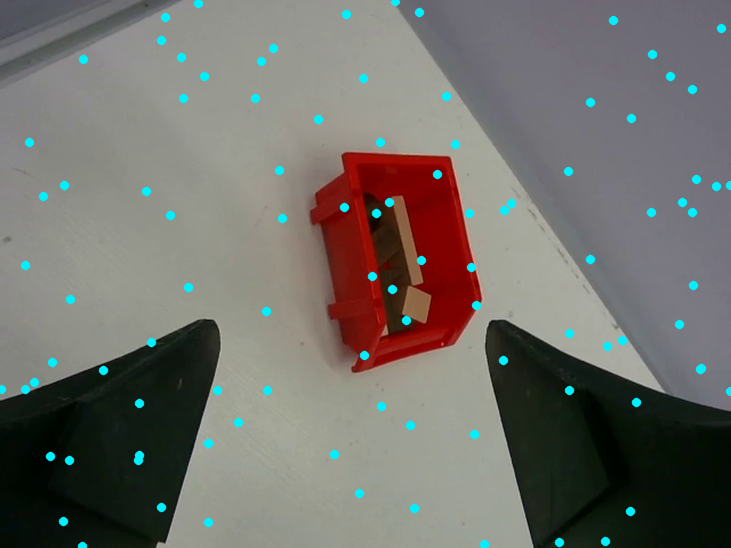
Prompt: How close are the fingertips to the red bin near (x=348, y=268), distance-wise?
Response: My estimate: 0.242 metres.

